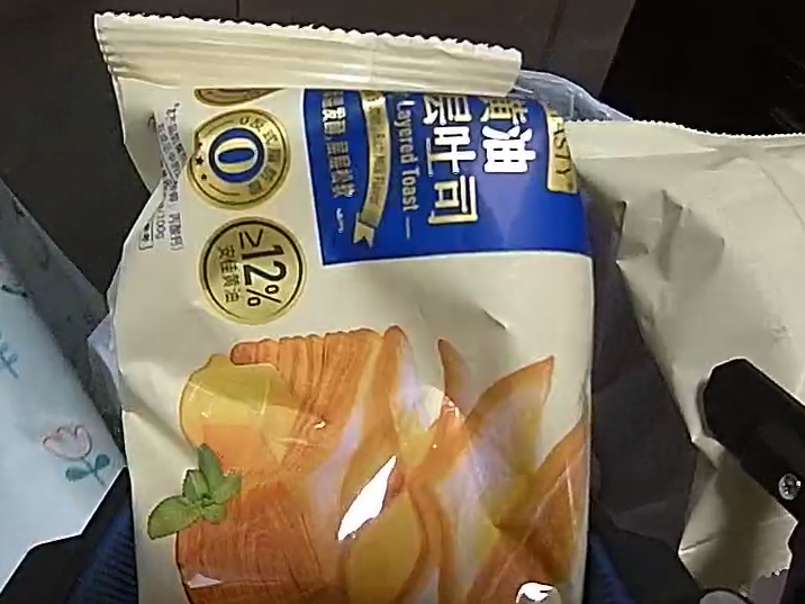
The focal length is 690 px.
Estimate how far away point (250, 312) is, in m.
0.096
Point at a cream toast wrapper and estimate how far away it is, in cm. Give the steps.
Position in the image: (352, 293)
Opposite edges: (119, 381), (588, 377)
Apparent span = sqrt((588 - 119)**2 + (381 - 377)**2) = 469 px
Physical span ~ 6.7 cm
Distance from the camera = focal length * physical span / apparent span = 690 * 6.7 / 469 = 9.9 cm
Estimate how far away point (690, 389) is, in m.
0.149
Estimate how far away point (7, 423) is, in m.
0.191
